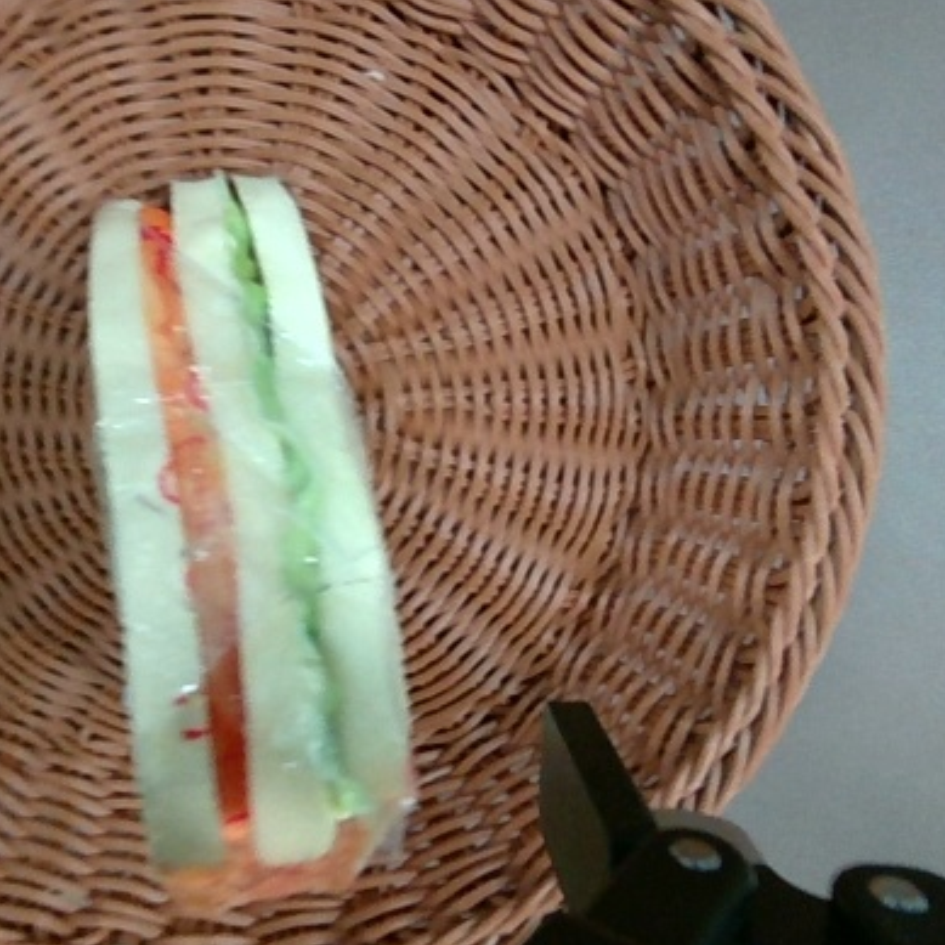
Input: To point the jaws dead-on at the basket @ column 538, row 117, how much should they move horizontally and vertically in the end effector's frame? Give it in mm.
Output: You'd move 63 millimetres right and 114 millimetres up.
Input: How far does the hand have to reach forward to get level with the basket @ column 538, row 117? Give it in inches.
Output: That'd be 3.8 inches.
